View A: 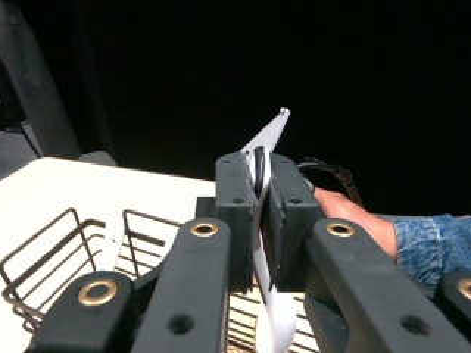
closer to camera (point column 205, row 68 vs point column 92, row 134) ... point column 205, row 68
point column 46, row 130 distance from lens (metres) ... 1.39
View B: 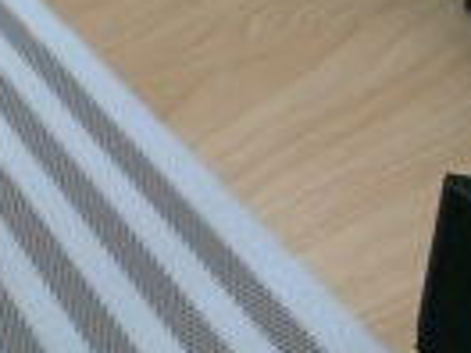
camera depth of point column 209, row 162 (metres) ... 0.27
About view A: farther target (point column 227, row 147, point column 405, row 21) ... point column 227, row 147
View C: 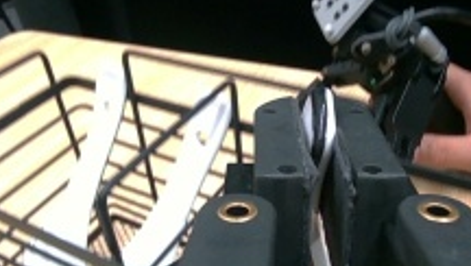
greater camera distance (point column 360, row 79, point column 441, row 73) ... point column 360, row 79
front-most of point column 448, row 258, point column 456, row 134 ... point column 448, row 258
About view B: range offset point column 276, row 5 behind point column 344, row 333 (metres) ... 0.12
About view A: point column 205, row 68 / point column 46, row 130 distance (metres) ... 0.79
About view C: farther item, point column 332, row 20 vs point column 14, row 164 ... point column 14, row 164
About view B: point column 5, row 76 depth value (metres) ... 0.29
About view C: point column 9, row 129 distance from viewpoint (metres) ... 0.45
